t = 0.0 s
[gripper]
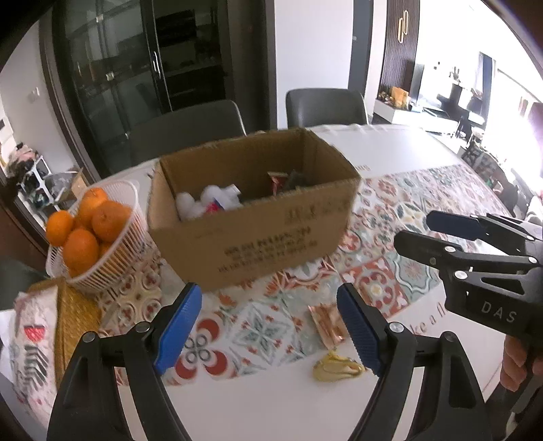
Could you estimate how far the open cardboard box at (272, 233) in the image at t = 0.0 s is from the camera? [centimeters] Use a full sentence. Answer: The open cardboard box at (272, 233) in the image at t = 0.0 s lies at roughly 22.8cm from the camera.
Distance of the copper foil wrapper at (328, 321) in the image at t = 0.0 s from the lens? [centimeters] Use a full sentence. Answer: Seen from the camera, the copper foil wrapper at (328, 321) in the image at t = 0.0 s lies at a depth of 24.4cm.
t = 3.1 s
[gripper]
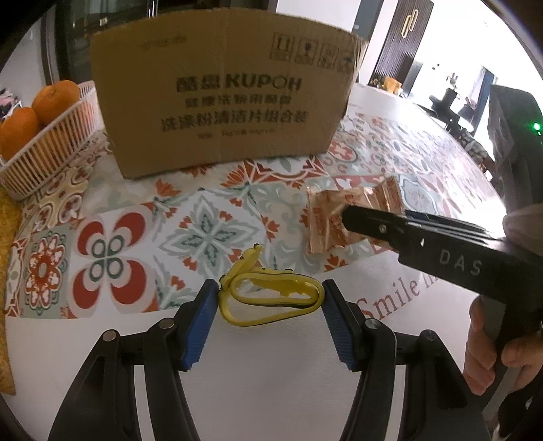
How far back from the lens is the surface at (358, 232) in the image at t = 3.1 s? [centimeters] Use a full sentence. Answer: The estimated depth of the surface at (358, 232) in the image at t = 3.1 s from the camera is 13.5cm.
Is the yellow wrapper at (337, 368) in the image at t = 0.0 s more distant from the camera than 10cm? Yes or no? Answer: Yes.
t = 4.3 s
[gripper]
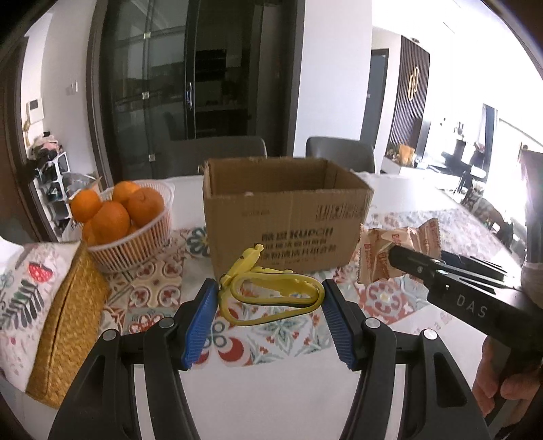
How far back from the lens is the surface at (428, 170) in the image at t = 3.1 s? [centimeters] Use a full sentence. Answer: The distance between the lens and the surface at (428, 170) in the image at t = 3.1 s is 29.8cm.
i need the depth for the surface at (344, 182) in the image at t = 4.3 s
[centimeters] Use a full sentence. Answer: The surface at (344, 182) in the image at t = 4.3 s sits 34.4cm from the camera.
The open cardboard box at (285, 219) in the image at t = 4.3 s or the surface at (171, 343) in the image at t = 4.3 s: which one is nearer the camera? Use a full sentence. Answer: In the depth comparison of the open cardboard box at (285, 219) in the image at t = 4.3 s and the surface at (171, 343) in the image at t = 4.3 s, the closer one is the surface at (171, 343) in the image at t = 4.3 s.
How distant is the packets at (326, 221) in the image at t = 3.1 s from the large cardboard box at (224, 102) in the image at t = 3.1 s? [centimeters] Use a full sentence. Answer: In the real scene, the large cardboard box at (224, 102) in the image at t = 3.1 s and the packets at (326, 221) in the image at t = 3.1 s are separated by 12.7cm, point to point.
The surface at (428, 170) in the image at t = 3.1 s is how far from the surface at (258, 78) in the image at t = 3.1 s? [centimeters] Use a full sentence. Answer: The segment joining the surface at (258, 78) in the image at t = 3.1 s and the surface at (428, 170) in the image at t = 3.1 s has a length of 34.9cm.
